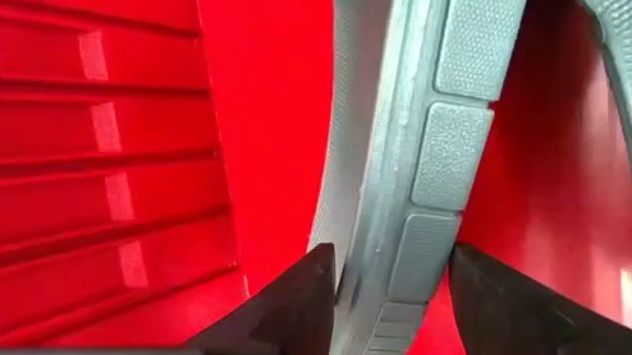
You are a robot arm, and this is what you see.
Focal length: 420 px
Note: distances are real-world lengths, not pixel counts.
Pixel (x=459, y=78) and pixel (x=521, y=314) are 0.047 m apart.
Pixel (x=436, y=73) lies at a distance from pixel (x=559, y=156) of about 0.071 m.
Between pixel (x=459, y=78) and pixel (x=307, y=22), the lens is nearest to pixel (x=459, y=78).
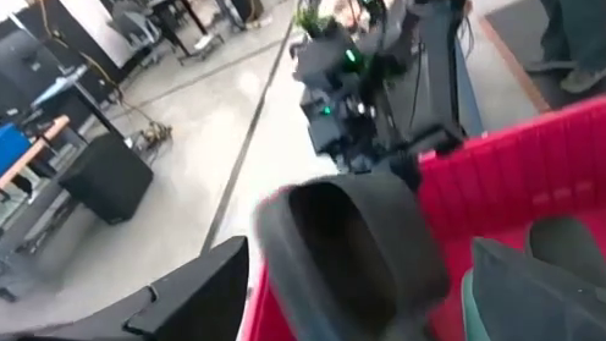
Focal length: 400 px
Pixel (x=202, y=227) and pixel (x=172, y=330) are 2.844 m apart.
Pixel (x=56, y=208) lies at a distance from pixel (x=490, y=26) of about 3.806 m.
